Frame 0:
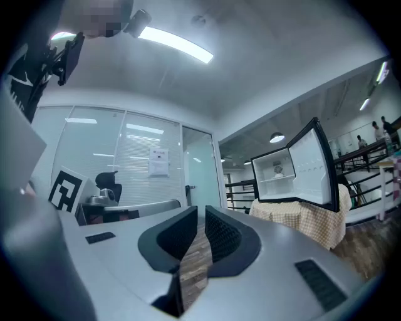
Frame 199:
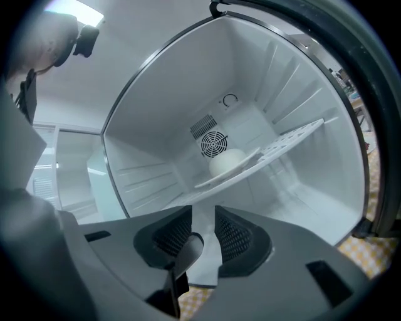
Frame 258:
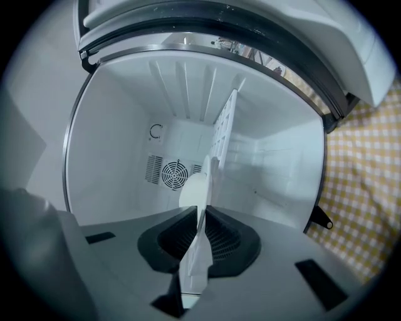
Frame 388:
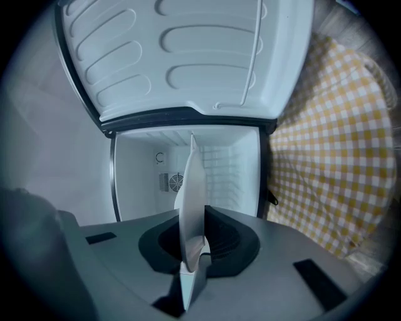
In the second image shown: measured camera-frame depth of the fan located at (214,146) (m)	0.28
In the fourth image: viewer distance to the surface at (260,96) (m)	0.13
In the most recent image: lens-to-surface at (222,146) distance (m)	0.42
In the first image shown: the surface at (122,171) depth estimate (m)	1.15
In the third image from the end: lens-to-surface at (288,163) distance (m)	0.22
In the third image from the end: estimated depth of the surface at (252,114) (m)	0.24
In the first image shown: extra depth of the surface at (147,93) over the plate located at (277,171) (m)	0.84
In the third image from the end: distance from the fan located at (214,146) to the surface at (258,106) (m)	0.17
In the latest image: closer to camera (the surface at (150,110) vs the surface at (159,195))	surface at (150,110)
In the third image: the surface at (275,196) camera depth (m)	0.18
